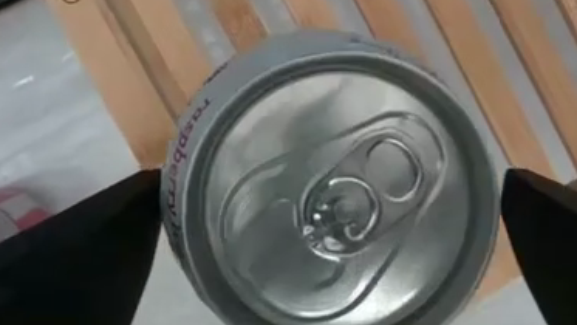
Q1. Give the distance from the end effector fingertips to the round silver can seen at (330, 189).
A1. 28 mm

